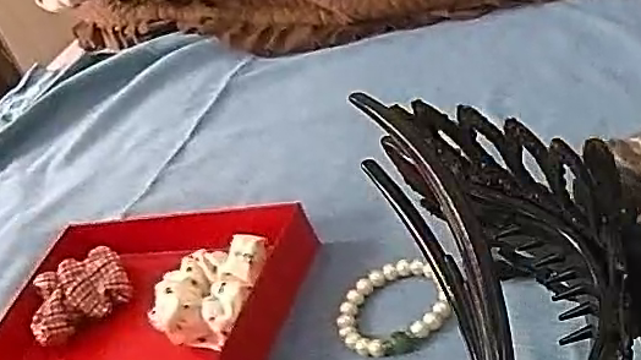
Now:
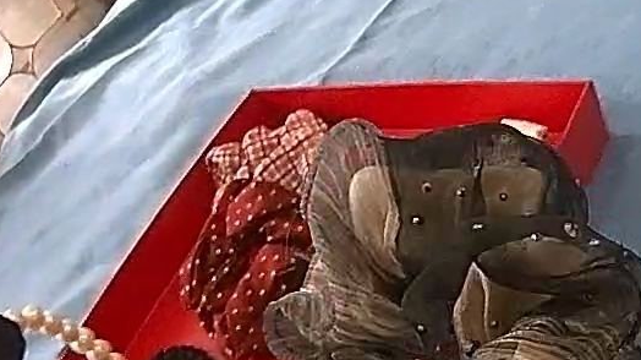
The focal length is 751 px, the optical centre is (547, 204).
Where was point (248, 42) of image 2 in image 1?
[69, 187]
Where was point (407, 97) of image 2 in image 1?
[178, 224]
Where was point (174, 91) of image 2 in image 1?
[10, 230]
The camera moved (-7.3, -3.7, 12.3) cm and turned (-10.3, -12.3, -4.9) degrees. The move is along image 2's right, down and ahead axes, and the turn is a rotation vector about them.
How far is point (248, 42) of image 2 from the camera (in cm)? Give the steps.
In image 1: (69, 187)
Lens distortion: too large to triangulate
Estimated depth ≈ 57.6 cm
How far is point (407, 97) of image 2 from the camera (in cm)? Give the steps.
In image 1: (178, 224)
Lens distortion: too large to triangulate
Estimated depth ≈ 39.6 cm
